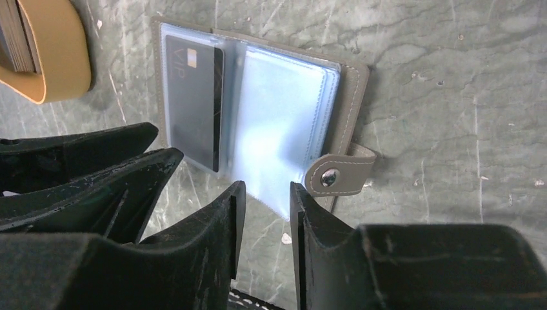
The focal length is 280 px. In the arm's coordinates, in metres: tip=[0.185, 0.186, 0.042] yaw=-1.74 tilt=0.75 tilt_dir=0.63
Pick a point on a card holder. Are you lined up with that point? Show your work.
Card holder: at (293, 90)
Going straight down, the gripper lands at: (291, 172)
Gap right in the image ≈ 0.001 m
Gap up in the image ≈ 0.049 m
Image right, in the arm's axes = (cos(yaw), sin(yaw)) = (cos(-1.74), sin(-1.74)) = (-0.168, -0.986)
Image up, in the arm's axes = (-sin(yaw), cos(yaw)) = (0.986, -0.168)
Move = gap right × image right + gap up × image up = 0.001 × (-0.168, -0.986) + 0.049 × (0.986, -0.168) = (0.048, -0.009) m
Target = tip + move = (0.185, 0.186) + (0.048, -0.009) = (0.233, 0.177) m
Length of the move = √(0.048² + (-0.009)²) = 0.049 m
Lined up (within 0.02 m)? 0.049 ≥ 0.02, so no
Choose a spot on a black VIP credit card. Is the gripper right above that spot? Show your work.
Black VIP credit card: at (194, 59)
Going straight down, the gripper lands at: (291, 172)
Gap right in the image ≈ -0.070 m
Gap up in the image ≈ 0.063 m
Image right, in the arm's axes = (cos(yaw), sin(yaw)) = (cos(-1.74), sin(-1.74)) = (-0.168, -0.986)
Image up, in the arm's axes = (-sin(yaw), cos(yaw)) = (0.986, -0.168)
Move = gap right × image right + gap up × image up = -0.070 × (-0.168, -0.986) + 0.063 × (0.986, -0.168) = (0.074, 0.058) m
Target = tip + move = (0.185, 0.186) + (0.074, 0.058) = (0.259, 0.244) m
Length of the move = √(0.074² + 0.058²) = 0.094 m
Lined up (within 0.02 m)? 0.094 ≥ 0.02, so no
